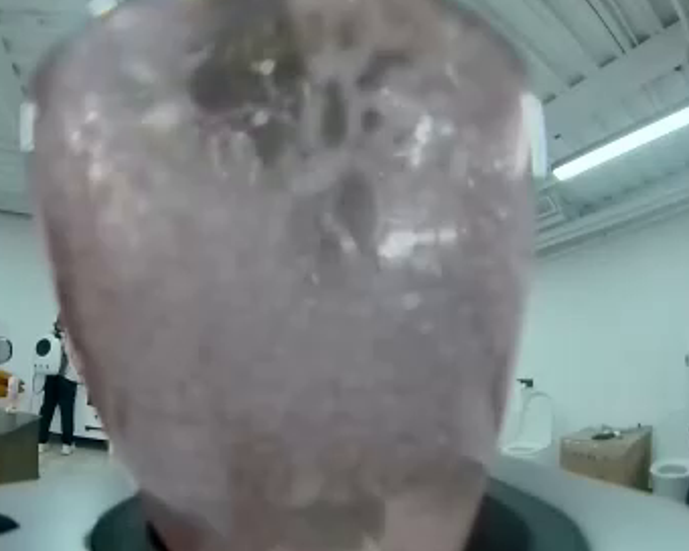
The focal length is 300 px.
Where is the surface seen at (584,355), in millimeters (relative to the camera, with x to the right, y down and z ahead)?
(2423, 771, 2579)

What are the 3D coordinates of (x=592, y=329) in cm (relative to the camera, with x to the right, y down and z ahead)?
(248.4, 50.2, 256.4)

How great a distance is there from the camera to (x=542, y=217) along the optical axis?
2.657 meters

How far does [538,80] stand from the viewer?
158.2cm

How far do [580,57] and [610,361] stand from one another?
2.574 m

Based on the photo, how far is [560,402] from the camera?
2.676 metres

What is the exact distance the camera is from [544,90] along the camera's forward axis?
5.420 feet

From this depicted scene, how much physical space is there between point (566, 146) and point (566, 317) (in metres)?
1.768

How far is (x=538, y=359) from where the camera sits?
303.4cm

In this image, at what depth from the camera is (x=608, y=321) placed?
2.432 metres

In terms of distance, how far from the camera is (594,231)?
8.459 feet

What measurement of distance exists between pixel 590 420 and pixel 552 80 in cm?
294.3

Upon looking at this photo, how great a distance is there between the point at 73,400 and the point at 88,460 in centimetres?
70.8

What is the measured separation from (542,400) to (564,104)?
8.806ft

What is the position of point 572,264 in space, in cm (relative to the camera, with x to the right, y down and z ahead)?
(246.5, -14.9, 290.2)

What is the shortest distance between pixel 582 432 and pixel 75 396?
16.416 ft

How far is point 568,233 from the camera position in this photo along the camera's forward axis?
2.589m

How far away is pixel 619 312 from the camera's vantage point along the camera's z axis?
2356 mm
